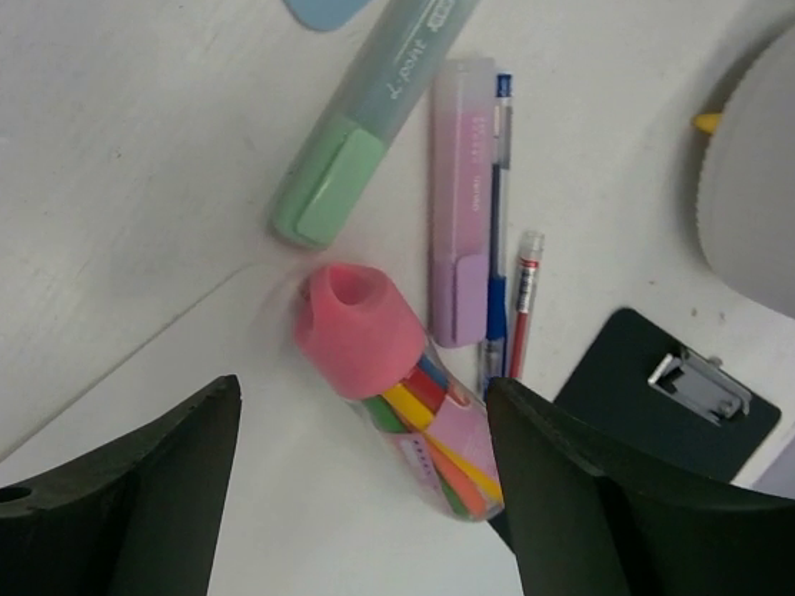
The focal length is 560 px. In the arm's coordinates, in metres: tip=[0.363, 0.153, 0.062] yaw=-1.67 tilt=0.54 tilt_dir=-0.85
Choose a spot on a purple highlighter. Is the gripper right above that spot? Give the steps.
Purple highlighter: at (465, 83)
Spot straight below the gripper: (301, 305)
Error right in the image ≈ 0.070 m
Error up in the image ≈ 0.067 m
Image right, in the arm's axes = (cos(yaw), sin(yaw)) = (cos(-1.67), sin(-1.67)) = (-0.099, -0.995)
Image up, in the arm's axes = (-sin(yaw), cos(yaw)) = (0.995, -0.099)
Move = error right * image right + error up * image up = 0.070 * (-0.099, -0.995) + 0.067 * (0.995, -0.099) = (0.060, -0.076) m
Goal = tip + move = (0.363, 0.153) + (0.060, -0.076) = (0.423, 0.077) m
Distance to move = sqrt(0.060^2 + (-0.076)^2) = 0.097 m
Lined up (within 0.02 m)? 0.097 >= 0.02, so no
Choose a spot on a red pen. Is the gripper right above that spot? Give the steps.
Red pen: at (531, 243)
Spot straight below the gripper: (301, 305)
Error right in the image ≈ 0.112 m
Error up in the image ≈ -0.002 m
Image right, in the arm's axes = (cos(yaw), sin(yaw)) = (cos(-1.67), sin(-1.67)) = (-0.099, -0.995)
Image up, in the arm's axes = (-sin(yaw), cos(yaw)) = (0.995, -0.099)
Move = error right * image right + error up * image up = 0.112 * (-0.099, -0.995) + (-0.002) * (0.995, -0.099) = (-0.013, -0.111) m
Goal = tip + move = (0.363, 0.153) + (-0.013, -0.111) = (0.350, 0.042) m
Distance to move = sqrt((-0.013)^2 + (-0.111)^2) = 0.112 m
Lined up (within 0.02 m)? 0.112 >= 0.02, so no
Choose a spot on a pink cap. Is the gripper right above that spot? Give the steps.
Pink cap: at (359, 332)
Spot straight below the gripper: (301, 305)
Error right in the image ≈ 0.016 m
Error up in the image ≈ -0.007 m
Image right, in the arm's axes = (cos(yaw), sin(yaw)) = (cos(-1.67), sin(-1.67)) = (-0.099, -0.995)
Image up, in the arm's axes = (-sin(yaw), cos(yaw)) = (0.995, -0.099)
Move = error right * image right + error up * image up = 0.016 * (-0.099, -0.995) + (-0.007) * (0.995, -0.099) = (-0.009, -0.015) m
Goal = tip + move = (0.363, 0.153) + (-0.009, -0.015) = (0.354, 0.138) m
Distance to move = sqrt((-0.009)^2 + (-0.015)^2) = 0.017 m
Lined up (within 0.02 m)? 0.017 < 0.02, so yes
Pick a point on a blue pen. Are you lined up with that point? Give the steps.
Blue pen: at (496, 318)
Spot straight below the gripper: (301, 305)
Error right in the image ≈ 0.095 m
Error up in the image ≈ -0.034 m
Image right, in the arm's axes = (cos(yaw), sin(yaw)) = (cos(-1.67), sin(-1.67)) = (-0.099, -0.995)
Image up, in the arm's axes = (-sin(yaw), cos(yaw)) = (0.995, -0.099)
Move = error right * image right + error up * image up = 0.095 * (-0.099, -0.995) + (-0.034) * (0.995, -0.099) = (-0.043, -0.091) m
Goal = tip + move = (0.363, 0.153) + (-0.043, -0.091) = (0.320, 0.062) m
Distance to move = sqrt((-0.043)^2 + (-0.091)^2) = 0.101 m
Lined up (within 0.02 m)? 0.101 >= 0.02, so no
